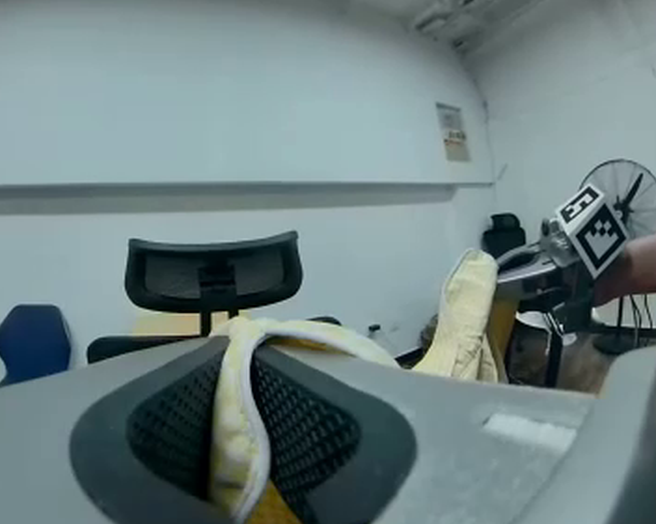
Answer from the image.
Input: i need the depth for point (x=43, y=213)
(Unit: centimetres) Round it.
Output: Somewhere near 101 cm.
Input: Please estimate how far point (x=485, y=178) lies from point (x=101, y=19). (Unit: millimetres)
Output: 3562 mm
